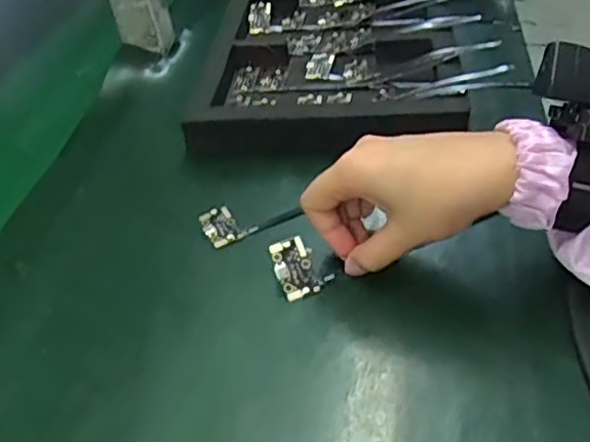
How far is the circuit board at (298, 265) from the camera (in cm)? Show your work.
Endpoints: (284, 240), (304, 298)
Real size ≈ 3.7 cm
Size in the image = √((304 − 284)² + (298 − 240)²) = 61 px
Focal length ≈ 630 px
Depth = focal length × real size / size in the image = 630 × 3.7 / 61 = 38.2 cm
